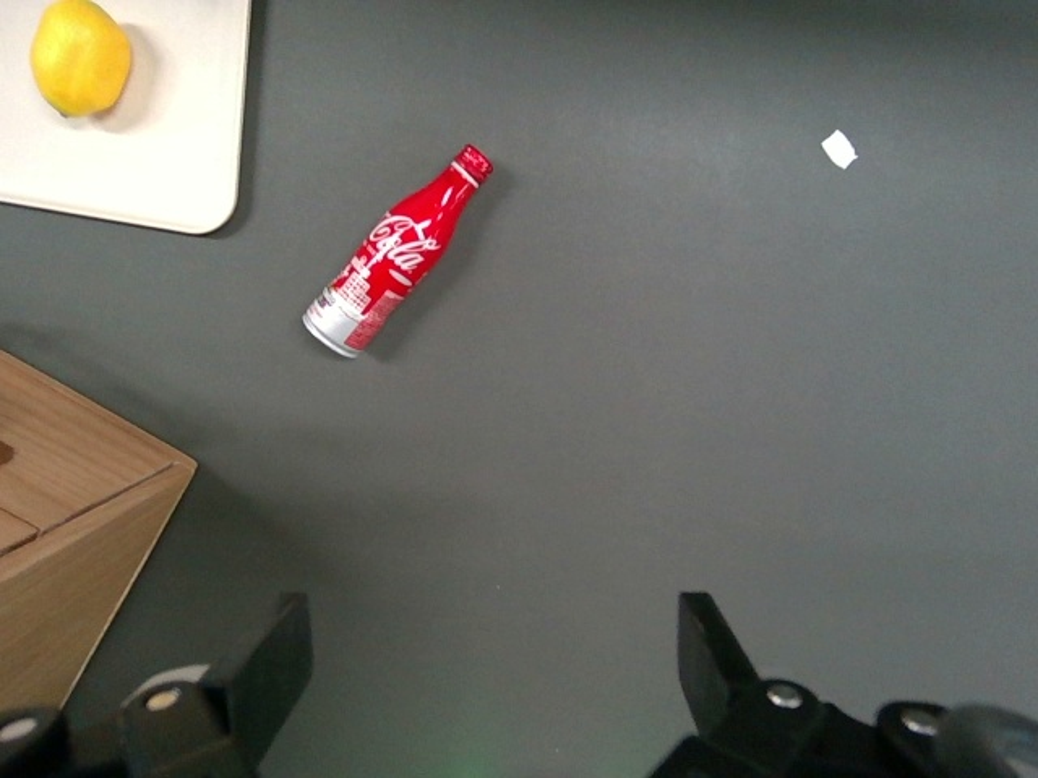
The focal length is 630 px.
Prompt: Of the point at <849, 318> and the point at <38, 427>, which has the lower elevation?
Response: The point at <849, 318>.

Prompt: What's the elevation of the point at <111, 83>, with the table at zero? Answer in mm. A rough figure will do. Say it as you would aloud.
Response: Twenty-seven millimetres.

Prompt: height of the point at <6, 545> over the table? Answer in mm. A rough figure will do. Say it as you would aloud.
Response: One hundred eighty-nine millimetres.

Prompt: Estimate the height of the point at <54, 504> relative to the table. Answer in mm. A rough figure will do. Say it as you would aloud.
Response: One hundred thirty-eight millimetres.

